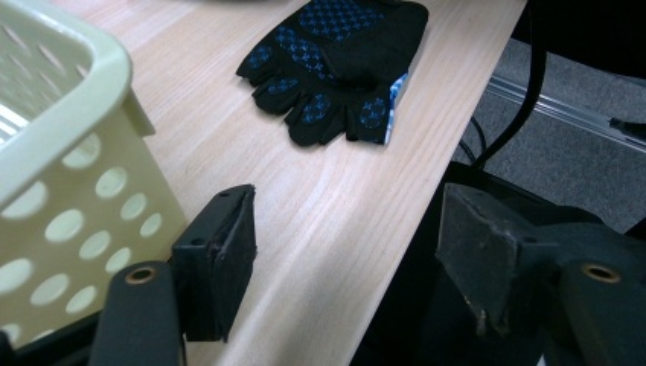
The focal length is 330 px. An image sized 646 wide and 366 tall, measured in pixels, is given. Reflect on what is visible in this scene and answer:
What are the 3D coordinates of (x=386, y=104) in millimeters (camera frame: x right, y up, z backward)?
(33, 40, -168)

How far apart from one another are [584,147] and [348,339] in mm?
1148

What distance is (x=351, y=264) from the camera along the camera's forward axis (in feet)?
0.445

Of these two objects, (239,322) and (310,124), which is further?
(310,124)

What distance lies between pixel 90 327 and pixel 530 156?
1.091 metres

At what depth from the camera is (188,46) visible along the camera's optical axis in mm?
201

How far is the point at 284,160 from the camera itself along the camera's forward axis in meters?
0.161

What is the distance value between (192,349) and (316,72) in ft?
0.460

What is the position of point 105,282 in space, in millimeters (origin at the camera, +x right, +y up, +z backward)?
(-72, -34, -109)

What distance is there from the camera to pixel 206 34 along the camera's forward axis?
20.8cm

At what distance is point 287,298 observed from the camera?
0.417 feet

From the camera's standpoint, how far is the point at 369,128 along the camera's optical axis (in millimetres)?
163

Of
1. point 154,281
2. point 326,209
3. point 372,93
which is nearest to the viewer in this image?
point 154,281

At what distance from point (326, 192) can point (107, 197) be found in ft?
0.286

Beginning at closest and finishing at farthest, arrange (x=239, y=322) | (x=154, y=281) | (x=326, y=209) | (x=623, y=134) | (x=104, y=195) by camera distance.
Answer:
(x=154, y=281) → (x=104, y=195) → (x=239, y=322) → (x=326, y=209) → (x=623, y=134)

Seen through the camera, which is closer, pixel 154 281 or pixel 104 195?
pixel 154 281

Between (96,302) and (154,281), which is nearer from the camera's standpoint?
(154,281)

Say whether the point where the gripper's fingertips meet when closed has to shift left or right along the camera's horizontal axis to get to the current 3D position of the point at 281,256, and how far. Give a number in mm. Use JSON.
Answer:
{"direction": "left", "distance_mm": 27}

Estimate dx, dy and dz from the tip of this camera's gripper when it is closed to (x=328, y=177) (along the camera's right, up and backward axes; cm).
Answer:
(-0.7, 0.9, -4.4)

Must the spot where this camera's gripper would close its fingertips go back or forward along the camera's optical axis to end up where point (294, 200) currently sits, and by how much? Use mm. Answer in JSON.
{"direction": "forward", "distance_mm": 37}

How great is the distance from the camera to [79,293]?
101 mm

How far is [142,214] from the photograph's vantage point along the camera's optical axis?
10.9 cm

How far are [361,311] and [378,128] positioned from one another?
0.281 feet

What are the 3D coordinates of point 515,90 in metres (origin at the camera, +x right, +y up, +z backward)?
(0.638, 0.300, -1.076)

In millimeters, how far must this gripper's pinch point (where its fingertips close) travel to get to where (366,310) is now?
45

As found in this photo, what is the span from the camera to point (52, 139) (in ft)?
0.198
